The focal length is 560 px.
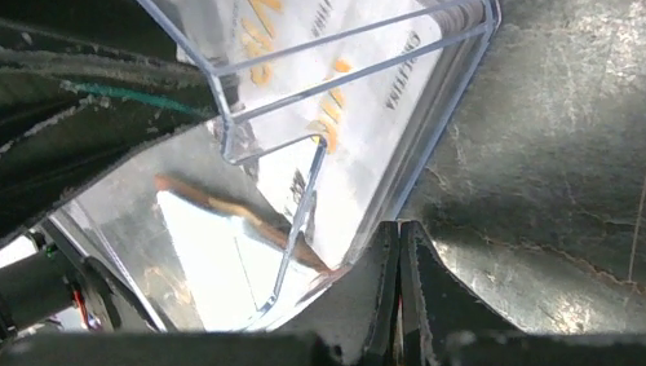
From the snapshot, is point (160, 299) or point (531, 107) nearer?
point (531, 107)

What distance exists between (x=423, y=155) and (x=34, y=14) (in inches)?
3.90

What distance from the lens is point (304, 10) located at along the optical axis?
5.15 inches

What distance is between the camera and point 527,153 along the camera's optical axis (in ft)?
0.373

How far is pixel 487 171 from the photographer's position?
0.408 feet

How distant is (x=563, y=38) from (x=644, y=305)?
0.056 m

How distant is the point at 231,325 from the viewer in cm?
29.4

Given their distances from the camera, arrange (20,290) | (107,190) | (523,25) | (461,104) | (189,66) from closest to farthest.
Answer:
(523,25) < (461,104) < (189,66) < (107,190) < (20,290)

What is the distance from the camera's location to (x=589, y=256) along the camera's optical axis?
11.1 centimetres

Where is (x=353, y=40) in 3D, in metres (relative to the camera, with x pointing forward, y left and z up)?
(0.118, -0.007, 0.030)

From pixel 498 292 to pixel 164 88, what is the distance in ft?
0.322

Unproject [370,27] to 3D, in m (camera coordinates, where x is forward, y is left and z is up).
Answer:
(0.113, -0.010, 0.032)

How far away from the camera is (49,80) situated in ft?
0.423

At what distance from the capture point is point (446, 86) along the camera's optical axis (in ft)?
0.371

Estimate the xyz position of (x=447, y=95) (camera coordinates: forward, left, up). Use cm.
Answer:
(11.7, -2.7, 1.9)

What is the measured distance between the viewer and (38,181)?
0.487ft

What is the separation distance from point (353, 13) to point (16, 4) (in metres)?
0.081

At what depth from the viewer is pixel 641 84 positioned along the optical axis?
89 mm

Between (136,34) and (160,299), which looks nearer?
(136,34)

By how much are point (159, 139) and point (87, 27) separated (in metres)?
0.033

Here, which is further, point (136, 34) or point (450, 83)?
point (136, 34)

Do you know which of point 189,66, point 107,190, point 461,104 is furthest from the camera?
point 107,190
